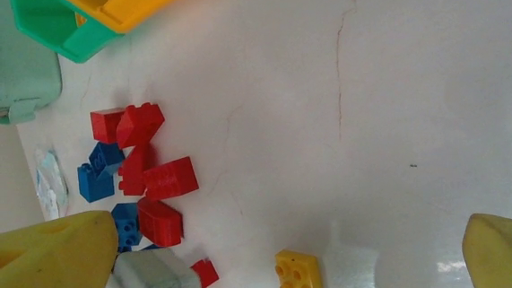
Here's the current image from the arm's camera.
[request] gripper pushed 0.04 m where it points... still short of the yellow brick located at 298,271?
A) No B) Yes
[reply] B) Yes
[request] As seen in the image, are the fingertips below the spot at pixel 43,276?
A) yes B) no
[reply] B) no
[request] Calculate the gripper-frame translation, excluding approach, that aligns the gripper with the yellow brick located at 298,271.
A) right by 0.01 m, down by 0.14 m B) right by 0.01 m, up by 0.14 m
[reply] A) right by 0.01 m, down by 0.14 m
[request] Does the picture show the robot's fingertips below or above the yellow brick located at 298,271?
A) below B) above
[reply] B) above
